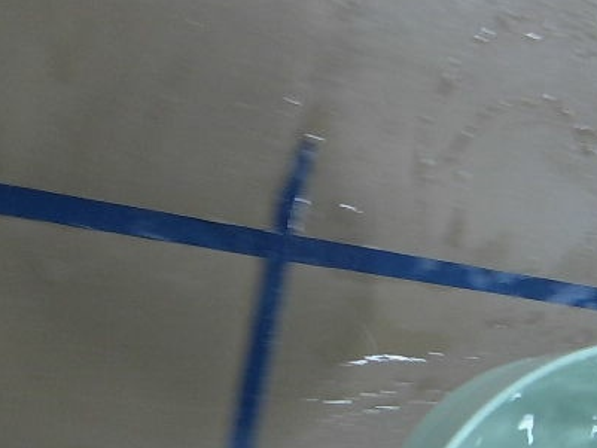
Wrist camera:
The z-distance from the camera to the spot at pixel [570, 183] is 30.3 cm.
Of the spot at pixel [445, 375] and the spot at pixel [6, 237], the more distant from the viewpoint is the spot at pixel [445, 375].
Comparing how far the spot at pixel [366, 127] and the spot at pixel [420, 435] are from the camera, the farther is the spot at pixel [366, 127].
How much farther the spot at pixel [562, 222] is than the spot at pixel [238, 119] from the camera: 4.7 cm.
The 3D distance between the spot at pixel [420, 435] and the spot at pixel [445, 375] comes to 10.6 cm.
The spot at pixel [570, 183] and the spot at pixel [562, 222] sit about 1.8 cm from each other.
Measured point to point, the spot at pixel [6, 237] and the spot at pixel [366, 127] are 13.5 cm apart.
